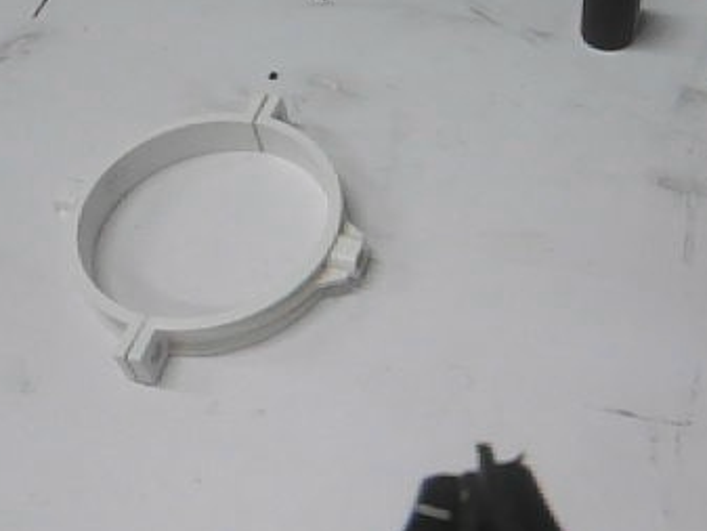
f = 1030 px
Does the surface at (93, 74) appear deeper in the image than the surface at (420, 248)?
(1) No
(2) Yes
(2)
